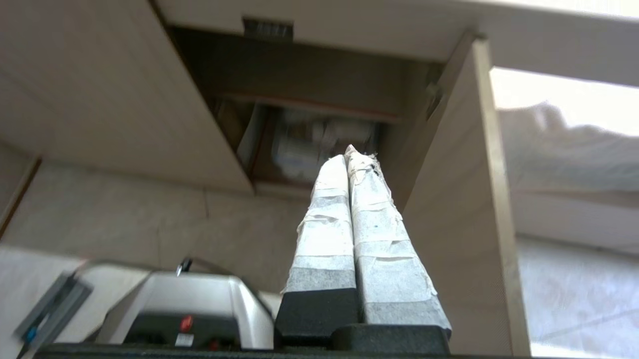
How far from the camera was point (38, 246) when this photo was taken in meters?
1.118

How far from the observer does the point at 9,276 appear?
1085 mm

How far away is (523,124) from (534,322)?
2.548 ft

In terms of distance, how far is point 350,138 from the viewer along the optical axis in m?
0.982

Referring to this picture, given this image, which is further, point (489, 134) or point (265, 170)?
point (265, 170)

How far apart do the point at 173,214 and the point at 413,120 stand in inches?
37.22

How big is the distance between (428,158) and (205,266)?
2.984 feet

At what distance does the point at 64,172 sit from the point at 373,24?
1.355m

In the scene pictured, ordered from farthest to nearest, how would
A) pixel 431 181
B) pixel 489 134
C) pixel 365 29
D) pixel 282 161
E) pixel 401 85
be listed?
pixel 282 161 > pixel 401 85 > pixel 431 181 > pixel 365 29 > pixel 489 134

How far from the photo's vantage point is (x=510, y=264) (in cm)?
27.5

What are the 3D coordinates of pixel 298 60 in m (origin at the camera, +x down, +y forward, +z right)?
(-0.301, 0.806, -0.060)

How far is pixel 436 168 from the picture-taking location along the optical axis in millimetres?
444

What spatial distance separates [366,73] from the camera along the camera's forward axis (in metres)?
0.799

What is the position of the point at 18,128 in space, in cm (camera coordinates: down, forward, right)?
(-15.1, 91.2, -87.1)

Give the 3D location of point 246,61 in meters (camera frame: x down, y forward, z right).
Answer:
(-0.299, 0.801, -0.188)

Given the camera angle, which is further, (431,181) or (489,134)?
(431,181)

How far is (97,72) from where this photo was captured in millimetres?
558

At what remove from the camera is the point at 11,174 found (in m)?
1.136

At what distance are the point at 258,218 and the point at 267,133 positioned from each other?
307 mm

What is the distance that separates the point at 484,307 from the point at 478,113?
192 mm

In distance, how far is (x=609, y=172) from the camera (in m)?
0.819

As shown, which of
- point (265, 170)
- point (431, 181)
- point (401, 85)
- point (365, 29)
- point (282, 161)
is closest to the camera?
point (365, 29)

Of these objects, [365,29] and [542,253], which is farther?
[542,253]
